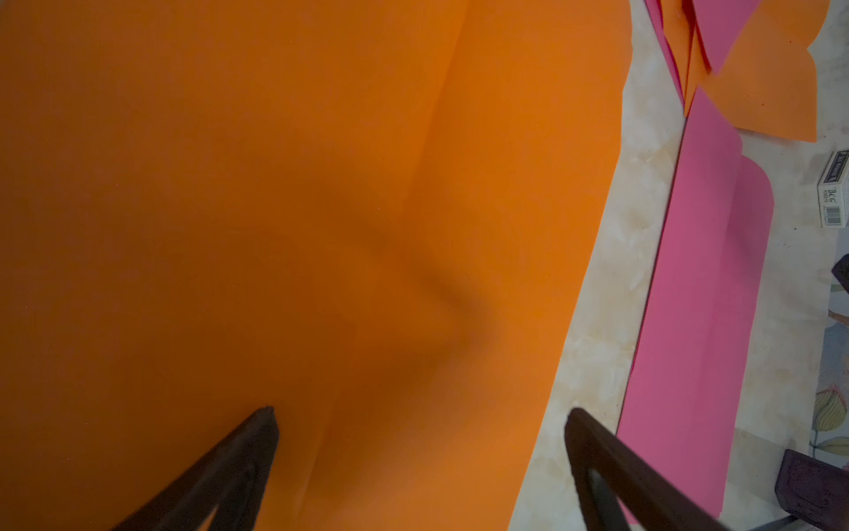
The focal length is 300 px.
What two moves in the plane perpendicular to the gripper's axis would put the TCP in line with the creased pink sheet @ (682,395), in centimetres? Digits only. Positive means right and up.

[+20.4, -10.4]

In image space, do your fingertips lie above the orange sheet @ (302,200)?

no

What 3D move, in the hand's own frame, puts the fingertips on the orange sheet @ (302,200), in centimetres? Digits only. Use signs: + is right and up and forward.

[-3.8, +6.1, +3.1]

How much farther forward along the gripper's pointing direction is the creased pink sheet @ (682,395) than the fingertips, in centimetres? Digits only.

9.8

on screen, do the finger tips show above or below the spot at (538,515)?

above

